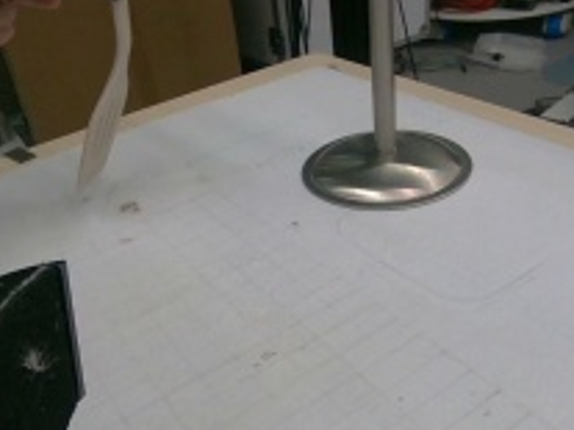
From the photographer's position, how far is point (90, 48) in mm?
2111

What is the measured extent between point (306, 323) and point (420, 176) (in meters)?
0.192

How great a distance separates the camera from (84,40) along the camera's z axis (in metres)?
2.091

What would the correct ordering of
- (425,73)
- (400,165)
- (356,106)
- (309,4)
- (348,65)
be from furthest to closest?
1. (425,73)
2. (309,4)
3. (348,65)
4. (356,106)
5. (400,165)

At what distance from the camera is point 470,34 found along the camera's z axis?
3062mm

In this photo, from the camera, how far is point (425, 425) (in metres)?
0.298

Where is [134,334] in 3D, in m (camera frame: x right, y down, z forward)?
(-0.099, 0.078, 0.388)

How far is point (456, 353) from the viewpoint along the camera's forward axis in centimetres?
33.8

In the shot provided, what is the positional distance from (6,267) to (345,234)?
0.269m

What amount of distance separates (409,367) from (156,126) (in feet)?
1.527

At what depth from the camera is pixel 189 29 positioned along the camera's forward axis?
2.235m

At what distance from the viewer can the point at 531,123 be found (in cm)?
58.4

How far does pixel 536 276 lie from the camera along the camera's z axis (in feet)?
1.274

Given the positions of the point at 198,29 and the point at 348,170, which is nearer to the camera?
the point at 348,170

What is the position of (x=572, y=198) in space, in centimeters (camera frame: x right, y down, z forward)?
(22.0, -1.2, 46.3)

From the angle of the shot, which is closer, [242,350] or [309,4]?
[242,350]

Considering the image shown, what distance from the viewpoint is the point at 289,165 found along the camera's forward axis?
57.1 cm

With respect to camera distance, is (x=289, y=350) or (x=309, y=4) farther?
(x=309, y=4)

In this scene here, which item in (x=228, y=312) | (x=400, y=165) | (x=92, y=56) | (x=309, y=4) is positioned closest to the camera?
(x=228, y=312)

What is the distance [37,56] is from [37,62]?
0.018m

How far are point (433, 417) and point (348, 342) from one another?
7.3cm

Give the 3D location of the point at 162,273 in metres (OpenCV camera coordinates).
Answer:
(-0.092, 0.043, 0.445)

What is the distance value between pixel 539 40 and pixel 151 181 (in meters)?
2.739
